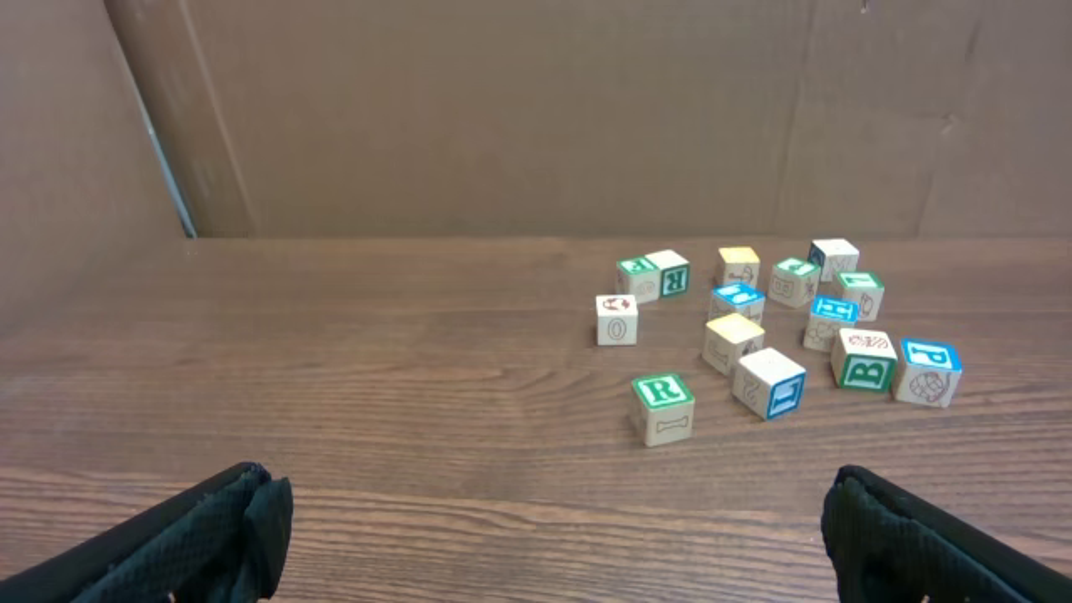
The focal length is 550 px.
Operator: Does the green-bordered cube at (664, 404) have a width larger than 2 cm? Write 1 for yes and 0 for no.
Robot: 1
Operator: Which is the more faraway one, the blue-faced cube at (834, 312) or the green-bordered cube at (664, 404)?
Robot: blue-faced cube
